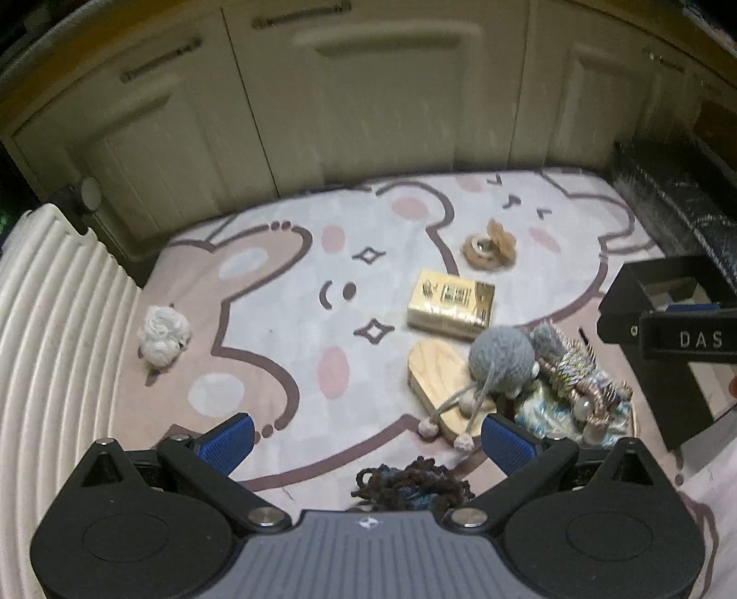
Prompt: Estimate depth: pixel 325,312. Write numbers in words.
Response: thirteen inches

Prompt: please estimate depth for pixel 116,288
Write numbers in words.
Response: fourteen inches

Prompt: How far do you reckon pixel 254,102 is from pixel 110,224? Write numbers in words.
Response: twelve inches

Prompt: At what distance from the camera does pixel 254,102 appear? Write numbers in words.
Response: thirteen inches

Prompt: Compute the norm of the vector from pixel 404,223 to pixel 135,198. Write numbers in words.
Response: fifteen inches

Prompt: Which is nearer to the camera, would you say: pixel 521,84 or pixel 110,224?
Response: pixel 521,84

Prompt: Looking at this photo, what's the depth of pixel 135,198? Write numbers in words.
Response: fifteen inches

